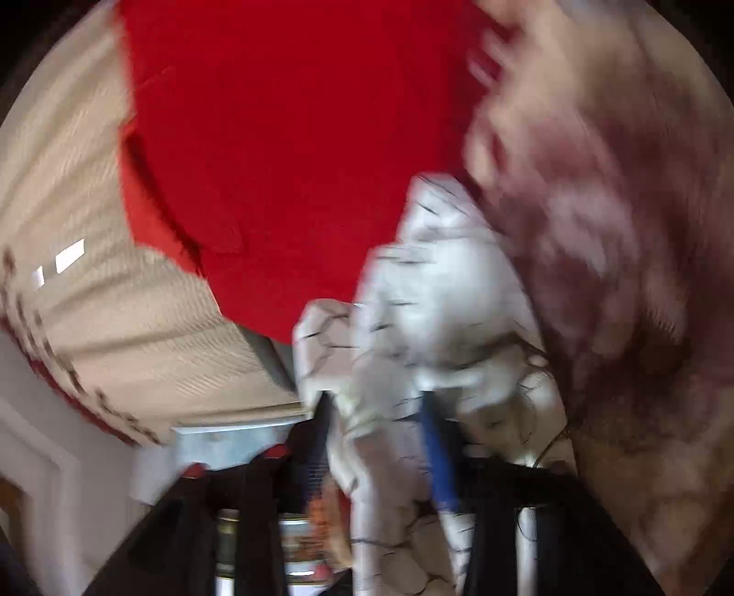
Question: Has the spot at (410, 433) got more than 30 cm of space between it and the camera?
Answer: No

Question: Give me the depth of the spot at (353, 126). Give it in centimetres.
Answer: Roughly 25.4 cm

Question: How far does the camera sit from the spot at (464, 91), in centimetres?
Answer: Roughly 14.8 cm

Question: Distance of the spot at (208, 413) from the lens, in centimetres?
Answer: Roughly 124.8 cm

